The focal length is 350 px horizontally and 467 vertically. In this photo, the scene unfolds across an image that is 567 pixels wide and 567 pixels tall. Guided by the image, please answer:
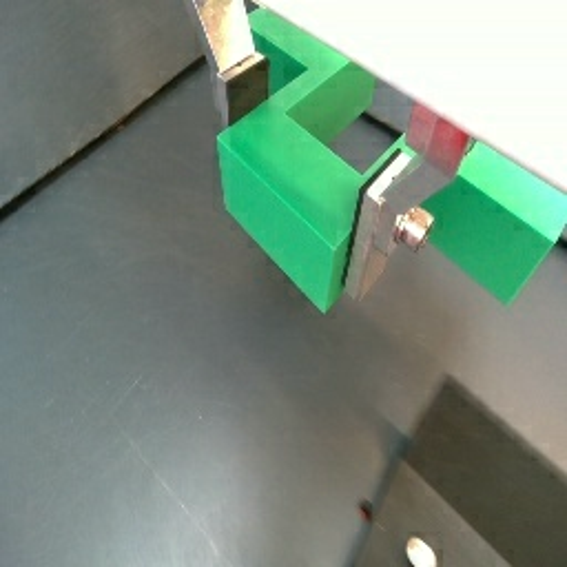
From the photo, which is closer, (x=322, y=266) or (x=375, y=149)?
(x=322, y=266)

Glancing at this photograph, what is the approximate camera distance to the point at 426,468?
17.2 centimetres

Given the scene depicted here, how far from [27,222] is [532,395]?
33.7 centimetres

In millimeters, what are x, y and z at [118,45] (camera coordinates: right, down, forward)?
(-127, -144, 275)

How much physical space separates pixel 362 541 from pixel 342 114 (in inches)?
6.37

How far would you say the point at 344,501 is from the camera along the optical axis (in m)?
0.174

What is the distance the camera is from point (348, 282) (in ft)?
0.455

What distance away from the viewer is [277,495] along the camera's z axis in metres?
0.174

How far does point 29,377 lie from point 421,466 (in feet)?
0.707

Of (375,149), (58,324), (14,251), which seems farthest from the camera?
(375,149)

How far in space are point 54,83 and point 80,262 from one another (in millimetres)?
106

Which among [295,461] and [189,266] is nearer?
[295,461]

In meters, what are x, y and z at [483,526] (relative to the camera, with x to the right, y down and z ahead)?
(0.098, 0.085, 0.162)

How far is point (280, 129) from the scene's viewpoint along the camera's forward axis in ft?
0.491

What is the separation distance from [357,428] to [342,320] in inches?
2.02

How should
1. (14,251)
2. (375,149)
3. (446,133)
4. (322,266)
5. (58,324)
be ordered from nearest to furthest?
1. (446,133)
2. (322,266)
3. (58,324)
4. (14,251)
5. (375,149)

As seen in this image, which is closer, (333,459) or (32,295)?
(333,459)

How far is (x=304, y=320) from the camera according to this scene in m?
0.217

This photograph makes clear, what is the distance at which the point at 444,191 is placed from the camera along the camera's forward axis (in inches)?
5.76

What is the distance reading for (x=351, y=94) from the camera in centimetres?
18.6

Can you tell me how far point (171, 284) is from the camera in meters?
0.223

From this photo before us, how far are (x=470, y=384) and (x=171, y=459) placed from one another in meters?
0.172

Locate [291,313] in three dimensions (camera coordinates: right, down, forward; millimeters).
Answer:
(9, 13, 219)
